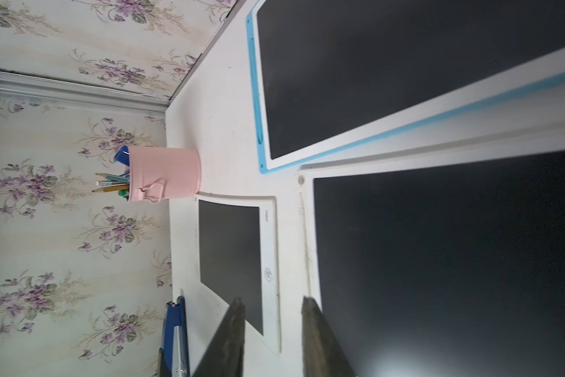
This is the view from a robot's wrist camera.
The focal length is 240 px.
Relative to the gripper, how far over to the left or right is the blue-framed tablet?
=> 0.077 m to the right
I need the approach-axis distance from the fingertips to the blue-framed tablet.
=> ~0.118 m
